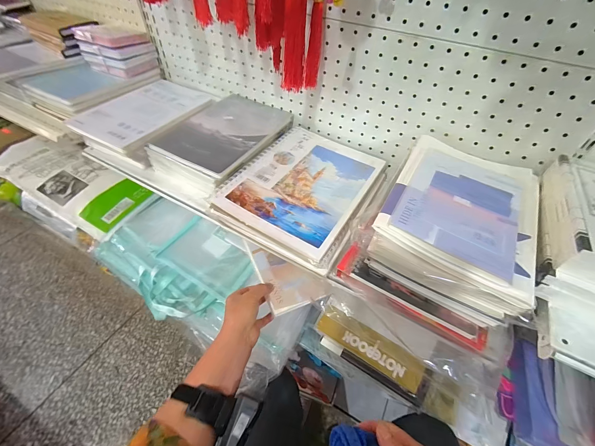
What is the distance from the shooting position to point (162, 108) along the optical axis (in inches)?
23.90

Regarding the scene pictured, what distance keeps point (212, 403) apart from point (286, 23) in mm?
522

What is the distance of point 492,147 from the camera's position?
1.516ft

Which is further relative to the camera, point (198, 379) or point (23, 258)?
point (23, 258)

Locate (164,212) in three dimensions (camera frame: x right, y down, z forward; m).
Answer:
(-0.352, -0.028, 0.718)

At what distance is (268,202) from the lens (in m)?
0.463

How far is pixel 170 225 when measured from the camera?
2.344 ft

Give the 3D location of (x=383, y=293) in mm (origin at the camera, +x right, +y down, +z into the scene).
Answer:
(124, 101, 390)

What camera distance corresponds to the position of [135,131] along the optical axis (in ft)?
1.783

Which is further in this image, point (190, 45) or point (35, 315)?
point (35, 315)

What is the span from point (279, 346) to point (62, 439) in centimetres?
88.3

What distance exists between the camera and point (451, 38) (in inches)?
15.51

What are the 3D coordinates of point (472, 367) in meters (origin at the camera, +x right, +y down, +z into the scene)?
(0.221, 0.182, 0.343)

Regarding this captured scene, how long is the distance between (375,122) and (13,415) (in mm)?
1382

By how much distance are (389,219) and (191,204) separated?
0.364m

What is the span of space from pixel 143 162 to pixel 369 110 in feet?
1.576

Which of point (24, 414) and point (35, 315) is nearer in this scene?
point (24, 414)

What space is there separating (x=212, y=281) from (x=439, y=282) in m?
0.462

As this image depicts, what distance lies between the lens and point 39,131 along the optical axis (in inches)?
28.42

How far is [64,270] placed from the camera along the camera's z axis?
123.7 centimetres

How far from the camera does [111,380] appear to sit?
0.966 meters

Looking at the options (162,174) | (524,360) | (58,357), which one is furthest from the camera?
(58,357)

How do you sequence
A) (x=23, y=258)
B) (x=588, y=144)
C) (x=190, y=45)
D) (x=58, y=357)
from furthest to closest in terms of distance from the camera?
(x=23, y=258), (x=58, y=357), (x=190, y=45), (x=588, y=144)
